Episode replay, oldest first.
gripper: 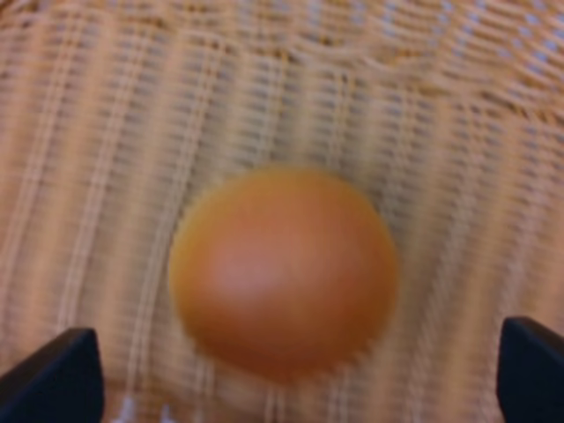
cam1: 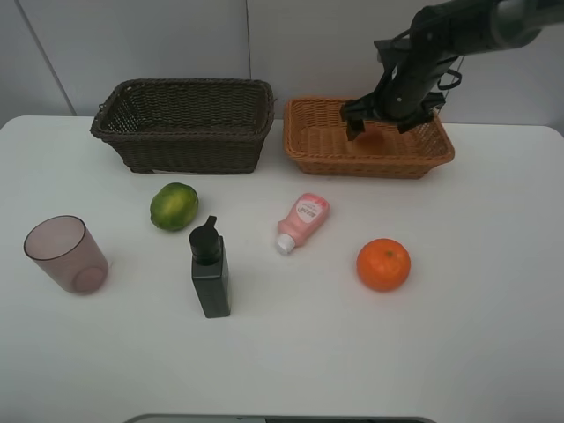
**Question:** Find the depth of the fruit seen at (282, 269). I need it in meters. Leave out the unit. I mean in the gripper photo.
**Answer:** 0.146

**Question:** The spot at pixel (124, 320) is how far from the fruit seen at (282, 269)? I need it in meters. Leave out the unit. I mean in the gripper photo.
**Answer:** 0.075

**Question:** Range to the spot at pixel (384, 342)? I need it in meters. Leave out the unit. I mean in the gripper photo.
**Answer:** 0.192

